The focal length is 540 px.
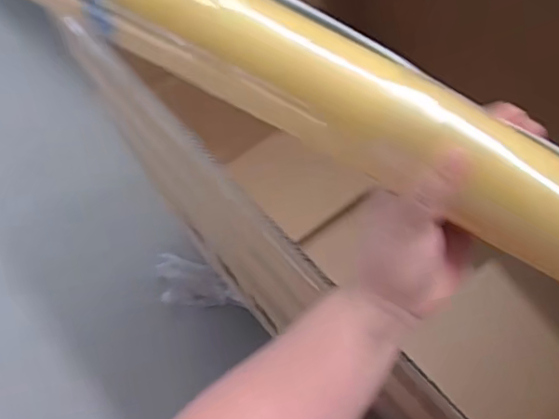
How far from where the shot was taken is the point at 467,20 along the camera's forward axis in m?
1.082

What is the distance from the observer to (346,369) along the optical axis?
327 mm

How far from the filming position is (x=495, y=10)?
103.3cm

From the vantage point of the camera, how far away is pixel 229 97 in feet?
1.103

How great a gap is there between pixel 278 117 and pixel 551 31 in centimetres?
85.0

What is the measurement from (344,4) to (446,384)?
830 mm

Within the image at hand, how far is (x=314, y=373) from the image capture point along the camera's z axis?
32.7cm

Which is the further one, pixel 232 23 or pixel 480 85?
pixel 480 85

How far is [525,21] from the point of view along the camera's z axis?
3.265 feet

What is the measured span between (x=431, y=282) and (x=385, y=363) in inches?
2.59

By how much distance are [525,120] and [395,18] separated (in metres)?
0.917

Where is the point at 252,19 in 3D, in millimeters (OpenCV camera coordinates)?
(-12, -104, 320)

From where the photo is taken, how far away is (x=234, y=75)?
328mm

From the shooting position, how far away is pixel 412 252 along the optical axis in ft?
1.021

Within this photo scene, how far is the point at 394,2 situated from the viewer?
1149mm

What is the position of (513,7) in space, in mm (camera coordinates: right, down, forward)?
(445, -373, 1003)

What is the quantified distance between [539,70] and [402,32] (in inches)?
11.96

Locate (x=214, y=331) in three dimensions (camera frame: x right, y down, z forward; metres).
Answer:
(-0.156, 0.317, 1.383)

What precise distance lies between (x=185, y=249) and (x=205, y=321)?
20.1cm
